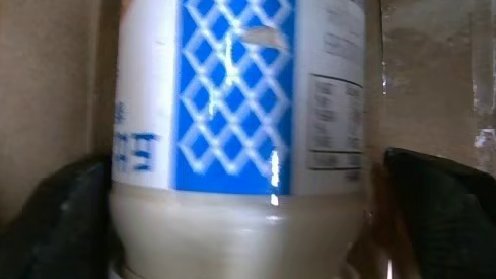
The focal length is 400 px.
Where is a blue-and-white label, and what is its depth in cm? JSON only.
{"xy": [240, 95], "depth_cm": 7.0}
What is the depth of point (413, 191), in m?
0.09
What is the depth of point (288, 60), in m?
0.07
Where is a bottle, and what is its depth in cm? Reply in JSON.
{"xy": [238, 200], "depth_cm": 6.8}
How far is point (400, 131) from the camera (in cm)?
10.0
